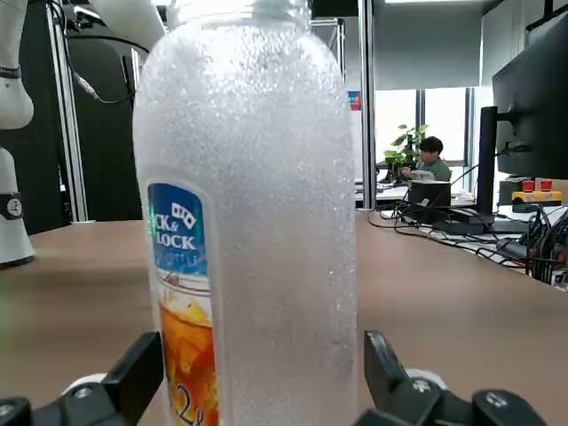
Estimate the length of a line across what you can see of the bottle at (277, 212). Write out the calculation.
Real size ~ 8.1 cm
Endpoints: (143, 216), (354, 210)
Size in the image = sqrt((354 - 143)**2 + (216 - 210)**2) = 211 px
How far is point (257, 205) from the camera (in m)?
0.114
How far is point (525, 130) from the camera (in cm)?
84.0
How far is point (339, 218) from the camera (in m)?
0.128
